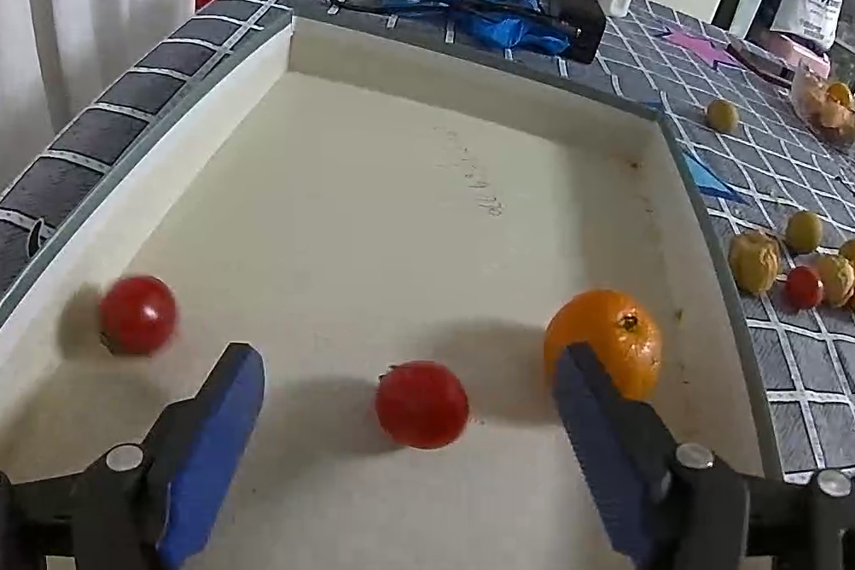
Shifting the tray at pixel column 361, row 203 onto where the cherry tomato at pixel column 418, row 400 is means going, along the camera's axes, 0.021 meters right, 0.050 meters down and 0.083 meters back.
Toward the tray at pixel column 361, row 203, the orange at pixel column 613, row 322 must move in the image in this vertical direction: up.
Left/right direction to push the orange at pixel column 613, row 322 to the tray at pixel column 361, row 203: left.
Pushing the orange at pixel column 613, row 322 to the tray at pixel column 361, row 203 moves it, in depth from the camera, farther
